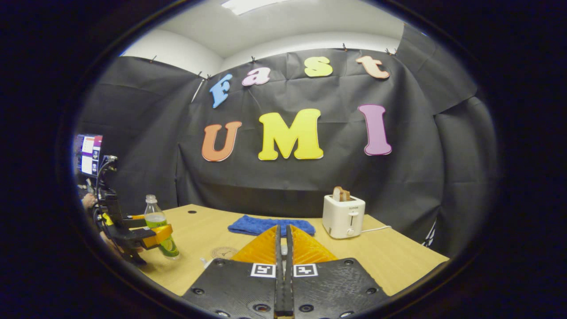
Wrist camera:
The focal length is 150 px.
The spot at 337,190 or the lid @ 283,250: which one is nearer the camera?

the lid @ 283,250

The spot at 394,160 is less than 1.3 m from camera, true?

yep

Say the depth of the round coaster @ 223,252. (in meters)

approximately 0.333 m

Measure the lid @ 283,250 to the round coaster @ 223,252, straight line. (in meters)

approximately 0.392 m

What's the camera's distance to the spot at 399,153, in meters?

approximately 0.538 m

